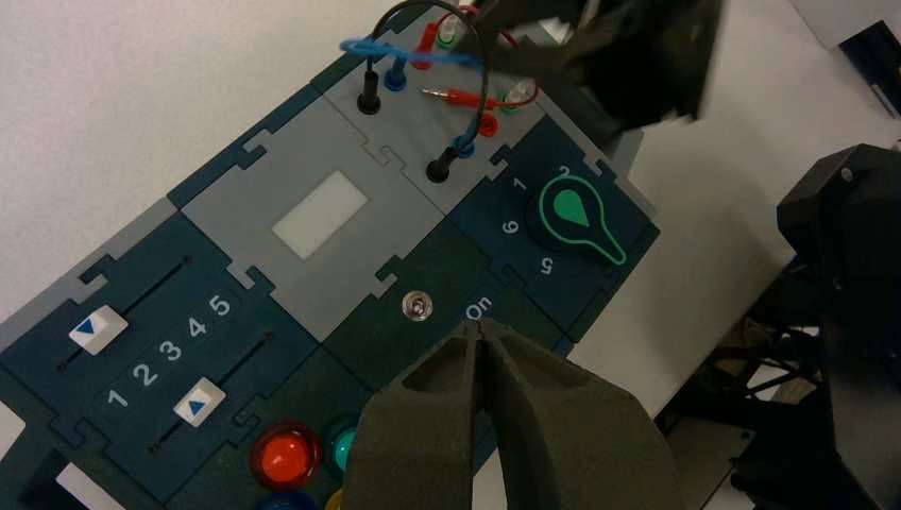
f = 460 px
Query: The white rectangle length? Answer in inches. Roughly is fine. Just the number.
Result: 2
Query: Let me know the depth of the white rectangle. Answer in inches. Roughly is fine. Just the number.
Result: 10
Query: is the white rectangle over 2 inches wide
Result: No
